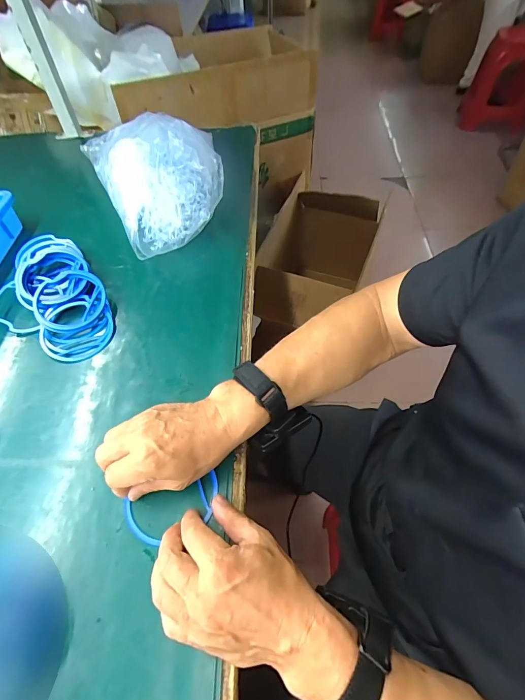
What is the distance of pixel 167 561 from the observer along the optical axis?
0.941 ft

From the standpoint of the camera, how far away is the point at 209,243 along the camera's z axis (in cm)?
60.5

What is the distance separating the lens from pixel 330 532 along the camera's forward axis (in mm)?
994

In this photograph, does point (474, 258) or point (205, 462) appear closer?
point (474, 258)

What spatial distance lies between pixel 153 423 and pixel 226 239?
1.273 feet

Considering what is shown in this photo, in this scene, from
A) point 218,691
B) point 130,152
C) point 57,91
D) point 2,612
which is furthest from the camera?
point 57,91

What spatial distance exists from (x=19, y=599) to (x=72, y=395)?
205 mm

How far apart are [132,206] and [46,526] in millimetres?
445

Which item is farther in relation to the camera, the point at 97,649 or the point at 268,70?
the point at 268,70

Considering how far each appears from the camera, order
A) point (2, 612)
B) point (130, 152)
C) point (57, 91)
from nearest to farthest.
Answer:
1. point (2, 612)
2. point (130, 152)
3. point (57, 91)

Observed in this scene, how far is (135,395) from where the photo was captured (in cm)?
42.8

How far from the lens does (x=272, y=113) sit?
3.489 ft

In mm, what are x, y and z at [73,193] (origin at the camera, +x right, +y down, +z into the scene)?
(-382, -316, 711)

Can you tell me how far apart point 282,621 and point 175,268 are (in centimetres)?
46.8

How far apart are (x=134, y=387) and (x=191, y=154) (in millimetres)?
388

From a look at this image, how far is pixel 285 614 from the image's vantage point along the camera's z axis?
265 mm

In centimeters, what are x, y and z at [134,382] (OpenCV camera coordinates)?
(-16.1, 4.0, 44.0)

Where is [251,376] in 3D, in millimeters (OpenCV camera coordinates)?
(-11, 27, 352)

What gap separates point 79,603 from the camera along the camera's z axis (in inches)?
12.26

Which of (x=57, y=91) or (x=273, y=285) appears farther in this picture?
(x=273, y=285)

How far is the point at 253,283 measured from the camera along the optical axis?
525 millimetres

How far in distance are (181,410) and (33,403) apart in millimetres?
214

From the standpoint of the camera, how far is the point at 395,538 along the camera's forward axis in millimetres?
400
